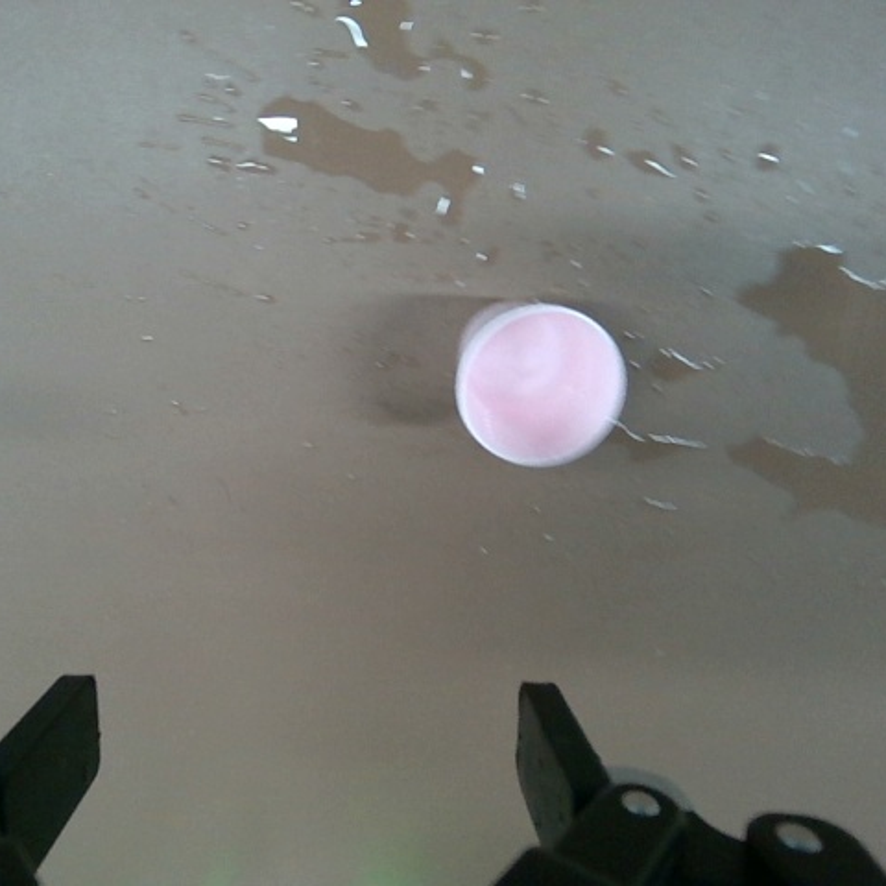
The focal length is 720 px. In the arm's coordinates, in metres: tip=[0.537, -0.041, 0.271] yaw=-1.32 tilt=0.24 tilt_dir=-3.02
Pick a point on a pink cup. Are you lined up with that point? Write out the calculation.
Pink cup: at (573, 364)
Spot straight below the gripper: (350, 405)
Gap right in the image ≈ 0.114 m
Gap up in the image ≈ 0.035 m
Image right, in the arm's axes = (cos(yaw), sin(yaw)) = (cos(-1.32), sin(-1.32)) = (0.248, -0.969)
Image up, in the arm's axes = (-sin(yaw), cos(yaw)) = (0.969, 0.248)
Move = gap right × image right + gap up × image up = 0.114 × (0.248, -0.969) + 0.035 × (0.969, 0.248) = (0.062, -0.102) m
Goal = tip + move = (0.537, -0.041) + (0.062, -0.102) = (0.599, -0.143) m
Length of the move = √(0.062² + (-0.102)²) = 0.119 m
Lined up (within 0.02 m)? 0.119 ≥ 0.02, so no
